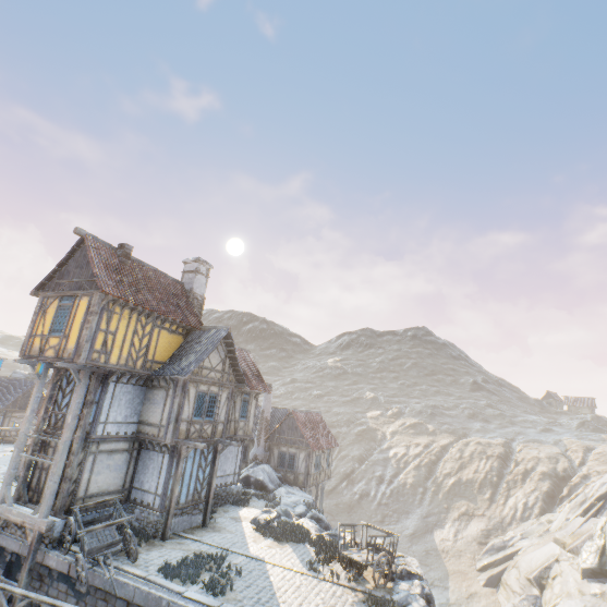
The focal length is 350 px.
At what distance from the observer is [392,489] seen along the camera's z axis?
5077 centimetres

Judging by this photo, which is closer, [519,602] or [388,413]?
[519,602]

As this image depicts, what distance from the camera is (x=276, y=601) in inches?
460

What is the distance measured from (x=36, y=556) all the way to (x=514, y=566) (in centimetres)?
3973

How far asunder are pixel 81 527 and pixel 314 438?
21.0 metres

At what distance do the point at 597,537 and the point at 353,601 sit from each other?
28150 mm

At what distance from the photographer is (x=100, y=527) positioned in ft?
41.3

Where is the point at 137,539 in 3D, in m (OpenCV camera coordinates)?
(-7.19, 10.29, 15.20)

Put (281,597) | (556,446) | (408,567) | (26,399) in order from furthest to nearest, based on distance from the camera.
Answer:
(556,446) > (26,399) > (408,567) > (281,597)

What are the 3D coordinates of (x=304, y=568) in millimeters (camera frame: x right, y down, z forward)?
(39, 10843, 14340)

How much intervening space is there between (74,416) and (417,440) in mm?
63594

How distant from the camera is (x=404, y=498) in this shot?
49276 mm

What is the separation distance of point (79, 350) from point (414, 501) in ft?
162

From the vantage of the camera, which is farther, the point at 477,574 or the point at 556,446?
the point at 556,446

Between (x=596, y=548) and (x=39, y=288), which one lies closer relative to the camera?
(x=39, y=288)

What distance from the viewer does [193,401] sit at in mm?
17612

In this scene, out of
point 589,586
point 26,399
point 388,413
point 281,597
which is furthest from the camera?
point 388,413

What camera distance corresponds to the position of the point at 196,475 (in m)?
17.9

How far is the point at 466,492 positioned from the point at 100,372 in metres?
51.7

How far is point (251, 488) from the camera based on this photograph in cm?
2576

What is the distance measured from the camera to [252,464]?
2813cm

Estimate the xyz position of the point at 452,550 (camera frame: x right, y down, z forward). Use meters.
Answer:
(16.75, 27.85, 39.44)

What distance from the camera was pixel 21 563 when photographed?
13.7 meters
